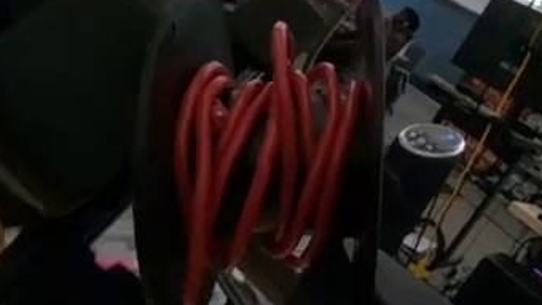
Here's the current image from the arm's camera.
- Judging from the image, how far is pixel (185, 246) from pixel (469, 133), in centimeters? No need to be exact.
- 265 cm
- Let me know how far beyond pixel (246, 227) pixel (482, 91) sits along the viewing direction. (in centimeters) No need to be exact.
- 240 cm
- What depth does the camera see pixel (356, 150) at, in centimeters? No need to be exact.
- 10 cm
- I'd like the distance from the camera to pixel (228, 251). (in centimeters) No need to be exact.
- 11 cm
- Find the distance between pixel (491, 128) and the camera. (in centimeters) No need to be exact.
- 239 cm
